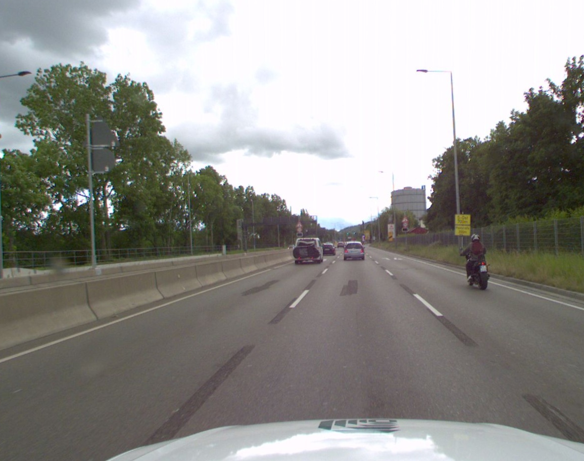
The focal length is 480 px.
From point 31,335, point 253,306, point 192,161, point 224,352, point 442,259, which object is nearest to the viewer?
point 224,352

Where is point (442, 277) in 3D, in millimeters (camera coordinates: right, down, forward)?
(6212, 1899, 18906)

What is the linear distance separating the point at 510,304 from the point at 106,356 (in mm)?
8275

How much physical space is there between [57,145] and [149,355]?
176ft

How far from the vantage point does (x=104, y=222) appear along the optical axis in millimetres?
50390

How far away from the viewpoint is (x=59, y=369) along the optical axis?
6.37 metres

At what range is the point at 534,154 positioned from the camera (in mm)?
32696

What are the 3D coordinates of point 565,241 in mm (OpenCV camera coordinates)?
(12958, 528, 21181)

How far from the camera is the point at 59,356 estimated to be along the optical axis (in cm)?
711

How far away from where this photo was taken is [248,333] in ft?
26.7

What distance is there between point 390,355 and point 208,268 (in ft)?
44.0

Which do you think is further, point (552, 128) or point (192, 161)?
point (192, 161)

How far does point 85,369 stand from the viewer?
624cm

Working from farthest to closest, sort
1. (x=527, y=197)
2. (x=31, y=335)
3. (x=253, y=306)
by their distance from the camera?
(x=527, y=197) > (x=253, y=306) > (x=31, y=335)

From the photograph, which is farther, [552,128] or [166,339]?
[552,128]

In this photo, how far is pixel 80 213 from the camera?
48.7m

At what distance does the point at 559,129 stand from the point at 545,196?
5577mm

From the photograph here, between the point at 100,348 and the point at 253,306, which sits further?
the point at 253,306

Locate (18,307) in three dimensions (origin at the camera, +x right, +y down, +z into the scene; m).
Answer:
(-4.36, 1.24, 8.41)

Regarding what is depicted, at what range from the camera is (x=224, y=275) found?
68.3ft

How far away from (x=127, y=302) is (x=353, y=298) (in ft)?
18.1

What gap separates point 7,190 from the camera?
36451 millimetres

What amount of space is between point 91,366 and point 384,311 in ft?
19.3
